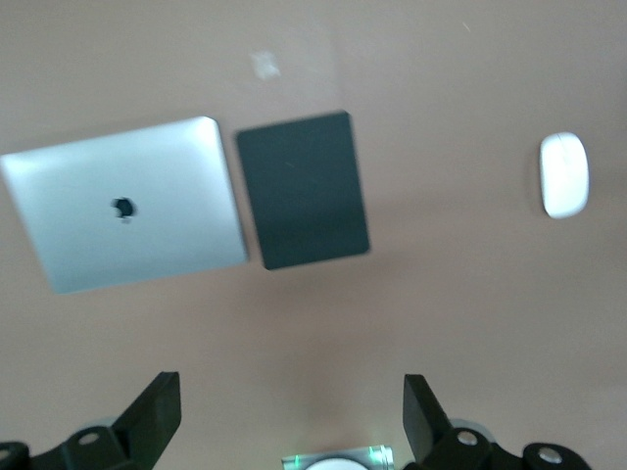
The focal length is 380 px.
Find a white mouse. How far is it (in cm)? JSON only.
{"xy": [564, 178], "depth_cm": 53.0}
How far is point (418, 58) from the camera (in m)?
0.50
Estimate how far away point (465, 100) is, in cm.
51.3
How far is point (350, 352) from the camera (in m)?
0.62
